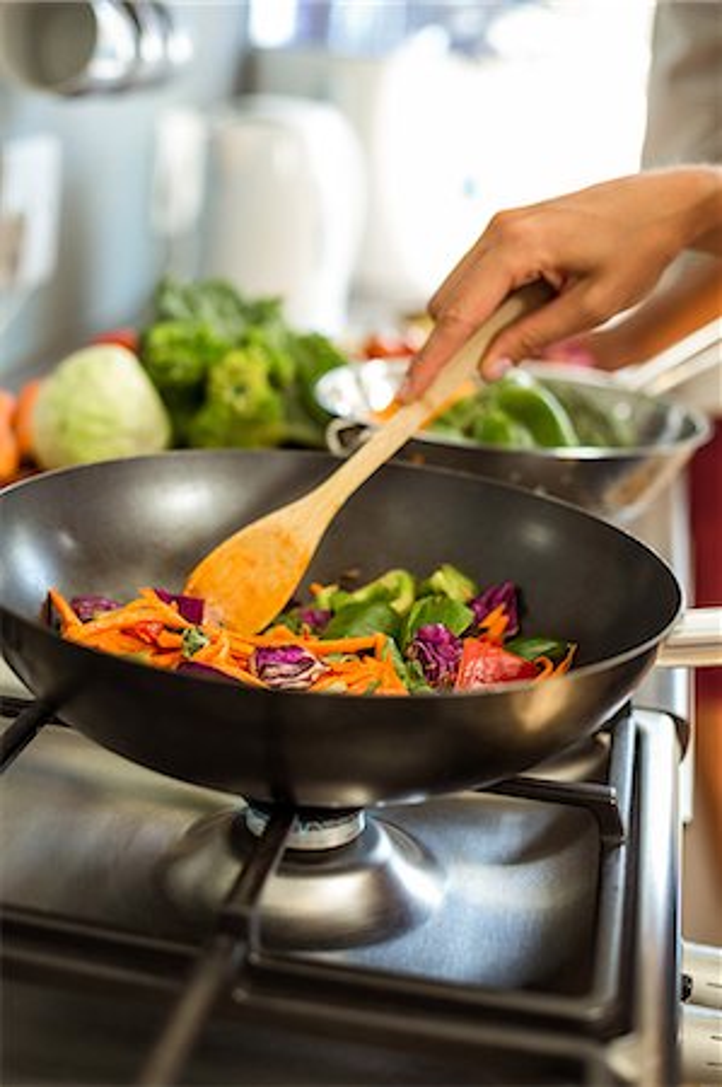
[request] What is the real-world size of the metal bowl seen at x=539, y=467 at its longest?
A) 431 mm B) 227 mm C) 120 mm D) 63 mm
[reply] B
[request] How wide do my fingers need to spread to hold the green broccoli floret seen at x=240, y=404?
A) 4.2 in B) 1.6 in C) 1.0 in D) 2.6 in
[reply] D
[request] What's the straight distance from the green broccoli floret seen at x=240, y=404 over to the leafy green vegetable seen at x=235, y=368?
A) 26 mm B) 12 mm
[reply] A
